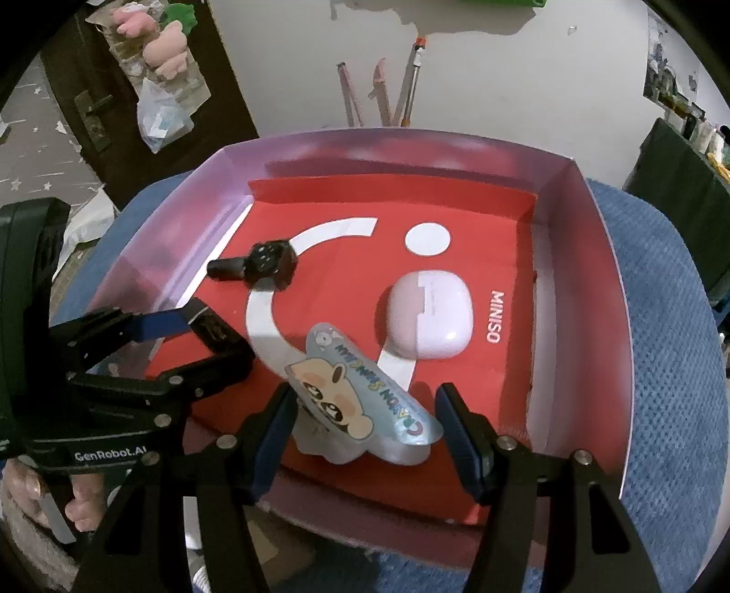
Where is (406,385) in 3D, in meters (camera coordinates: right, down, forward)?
(0.021, 0.036, 0.142)

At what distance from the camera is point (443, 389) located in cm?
10.1

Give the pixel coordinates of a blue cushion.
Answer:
[675, 365]

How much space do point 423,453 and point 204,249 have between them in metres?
0.261

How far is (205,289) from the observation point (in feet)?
0.689

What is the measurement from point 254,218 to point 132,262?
0.410 feet

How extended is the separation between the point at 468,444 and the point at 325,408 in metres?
0.055

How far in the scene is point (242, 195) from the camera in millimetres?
271

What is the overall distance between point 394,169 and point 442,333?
138 mm

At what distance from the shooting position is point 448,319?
0.435 ft

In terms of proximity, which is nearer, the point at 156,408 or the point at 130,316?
the point at 156,408

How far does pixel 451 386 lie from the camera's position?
0.102 meters

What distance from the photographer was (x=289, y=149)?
8.17 inches

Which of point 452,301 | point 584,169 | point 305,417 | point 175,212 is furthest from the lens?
point 584,169

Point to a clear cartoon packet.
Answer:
(365,402)

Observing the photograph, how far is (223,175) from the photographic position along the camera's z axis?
0.235 m

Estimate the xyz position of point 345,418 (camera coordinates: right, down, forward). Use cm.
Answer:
(-0.8, 3.9, 10.2)

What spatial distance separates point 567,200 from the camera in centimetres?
13.6

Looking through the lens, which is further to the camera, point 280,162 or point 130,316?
point 280,162
